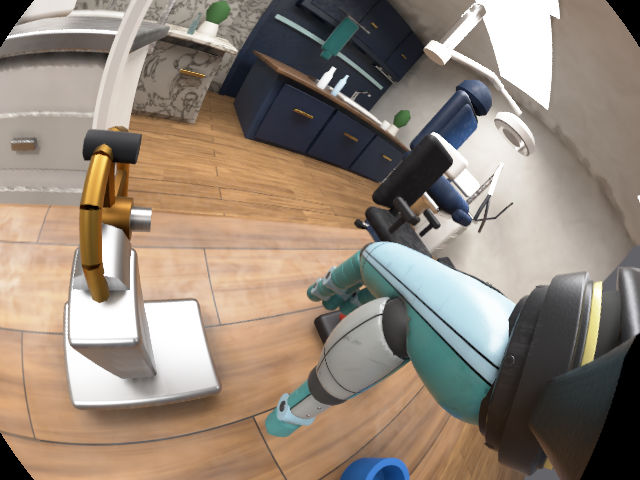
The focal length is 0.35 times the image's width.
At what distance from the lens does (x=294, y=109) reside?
6.926 feet

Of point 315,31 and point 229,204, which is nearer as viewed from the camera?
point 229,204

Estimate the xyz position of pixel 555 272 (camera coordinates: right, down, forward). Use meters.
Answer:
(3.326, 0.459, 1.897)

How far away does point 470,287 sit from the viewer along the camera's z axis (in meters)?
0.07

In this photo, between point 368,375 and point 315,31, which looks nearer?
point 368,375

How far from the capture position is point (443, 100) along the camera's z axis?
315.3cm

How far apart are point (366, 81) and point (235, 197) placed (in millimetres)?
3887

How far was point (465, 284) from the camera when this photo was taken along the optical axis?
67 mm

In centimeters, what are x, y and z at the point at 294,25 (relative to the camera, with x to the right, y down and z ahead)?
(-38.5, -323.7, 228.2)

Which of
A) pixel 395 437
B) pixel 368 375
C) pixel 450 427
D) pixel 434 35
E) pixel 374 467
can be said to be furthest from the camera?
pixel 434 35

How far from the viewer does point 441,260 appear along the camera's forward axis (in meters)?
1.89

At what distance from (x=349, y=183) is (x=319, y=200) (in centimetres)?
105.1

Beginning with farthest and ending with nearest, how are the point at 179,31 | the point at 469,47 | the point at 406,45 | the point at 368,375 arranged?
the point at 406,45 > the point at 469,47 > the point at 179,31 > the point at 368,375

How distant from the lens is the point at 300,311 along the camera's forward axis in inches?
14.39

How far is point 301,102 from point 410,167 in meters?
1.59

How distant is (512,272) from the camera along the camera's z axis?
2431 millimetres

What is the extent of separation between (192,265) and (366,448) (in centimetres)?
39.9

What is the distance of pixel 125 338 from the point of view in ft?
0.23

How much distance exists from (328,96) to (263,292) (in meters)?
2.43

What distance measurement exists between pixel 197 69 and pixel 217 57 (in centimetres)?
20.9

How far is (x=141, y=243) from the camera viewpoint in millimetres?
263

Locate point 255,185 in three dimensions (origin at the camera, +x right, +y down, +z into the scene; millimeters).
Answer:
(-554, -468, 1839)

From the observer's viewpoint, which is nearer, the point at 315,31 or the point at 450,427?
the point at 450,427
